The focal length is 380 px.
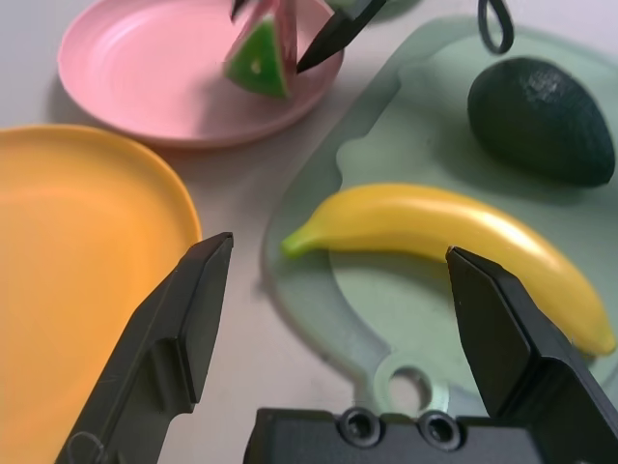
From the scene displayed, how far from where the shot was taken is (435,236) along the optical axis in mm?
174

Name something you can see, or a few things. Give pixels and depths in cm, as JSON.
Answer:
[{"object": "red watermelon wedge", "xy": [259, 61], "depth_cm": 21.8}]

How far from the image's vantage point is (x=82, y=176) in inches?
8.85

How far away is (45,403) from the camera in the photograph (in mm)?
165

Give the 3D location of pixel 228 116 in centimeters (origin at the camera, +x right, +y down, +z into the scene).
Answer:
(-5.3, -7.8, 25.2)

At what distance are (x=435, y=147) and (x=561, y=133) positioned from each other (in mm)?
69

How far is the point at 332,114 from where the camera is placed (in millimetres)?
261

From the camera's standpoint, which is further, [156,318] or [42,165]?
[42,165]

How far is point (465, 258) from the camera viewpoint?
11.1cm

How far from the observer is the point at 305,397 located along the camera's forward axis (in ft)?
0.556

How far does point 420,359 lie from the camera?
0.168 metres

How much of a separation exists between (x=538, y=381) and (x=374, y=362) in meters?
0.099

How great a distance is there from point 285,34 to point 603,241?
0.215 meters

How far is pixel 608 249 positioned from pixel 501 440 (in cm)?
20.4

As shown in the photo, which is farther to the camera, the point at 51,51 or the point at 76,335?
the point at 51,51

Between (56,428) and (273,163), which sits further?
(273,163)

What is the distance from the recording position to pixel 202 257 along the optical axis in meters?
0.106

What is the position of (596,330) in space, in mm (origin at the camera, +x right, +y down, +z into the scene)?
(122, 41, 160)
